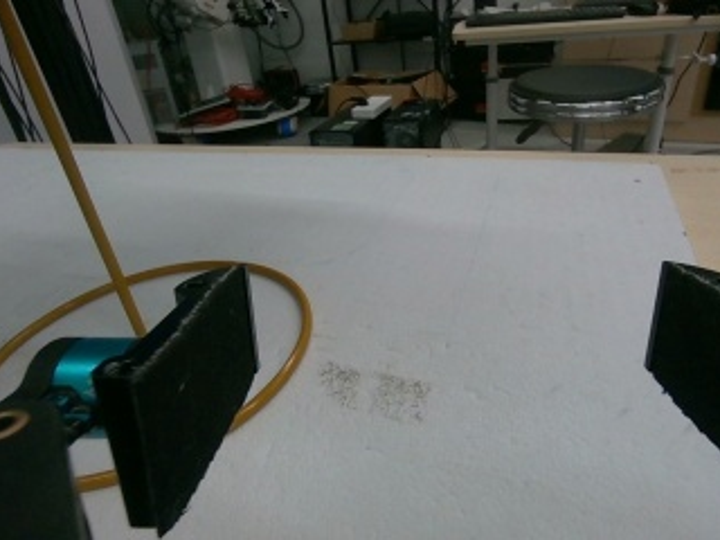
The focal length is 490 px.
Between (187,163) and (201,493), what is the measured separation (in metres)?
0.413

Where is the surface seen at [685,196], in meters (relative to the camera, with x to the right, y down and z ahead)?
(0.254, -0.057, 0.361)

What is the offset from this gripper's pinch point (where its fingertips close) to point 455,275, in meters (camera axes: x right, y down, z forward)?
(0.037, -0.003, 0.164)

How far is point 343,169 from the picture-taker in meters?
0.447

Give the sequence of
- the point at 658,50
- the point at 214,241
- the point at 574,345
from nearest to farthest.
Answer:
the point at 574,345
the point at 214,241
the point at 658,50

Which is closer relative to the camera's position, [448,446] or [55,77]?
[448,446]

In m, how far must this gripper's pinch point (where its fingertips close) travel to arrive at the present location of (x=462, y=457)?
0.089

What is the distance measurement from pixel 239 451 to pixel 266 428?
0.043ft

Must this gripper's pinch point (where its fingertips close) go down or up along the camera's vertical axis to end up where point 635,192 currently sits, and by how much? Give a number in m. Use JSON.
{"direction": "up", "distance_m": 0.063}

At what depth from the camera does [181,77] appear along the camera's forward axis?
2.742m

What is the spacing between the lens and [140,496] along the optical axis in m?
0.070

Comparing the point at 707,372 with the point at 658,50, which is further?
the point at 658,50

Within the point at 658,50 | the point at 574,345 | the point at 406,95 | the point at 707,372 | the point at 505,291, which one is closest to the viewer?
the point at 707,372

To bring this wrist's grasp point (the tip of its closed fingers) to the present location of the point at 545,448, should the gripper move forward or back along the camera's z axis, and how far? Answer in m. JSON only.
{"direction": "forward", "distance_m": 0.059}

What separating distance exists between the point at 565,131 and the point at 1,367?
2542 millimetres

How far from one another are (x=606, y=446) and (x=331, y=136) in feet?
5.229

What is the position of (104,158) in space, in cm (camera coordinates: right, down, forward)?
(-28.7, -12.6, 57.6)

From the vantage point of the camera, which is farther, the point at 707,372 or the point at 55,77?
the point at 55,77

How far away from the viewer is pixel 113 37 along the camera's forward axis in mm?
1777

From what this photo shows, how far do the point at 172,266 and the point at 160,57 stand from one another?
8.898 ft

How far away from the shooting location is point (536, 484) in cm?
15.9

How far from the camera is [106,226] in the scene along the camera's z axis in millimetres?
400

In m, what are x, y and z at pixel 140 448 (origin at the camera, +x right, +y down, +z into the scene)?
(-0.029, 0.024, 0.068)

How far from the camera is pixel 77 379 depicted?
7.8 cm

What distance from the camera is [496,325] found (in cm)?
23.3

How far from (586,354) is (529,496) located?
7.7 centimetres

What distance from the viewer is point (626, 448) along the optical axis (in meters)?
0.165
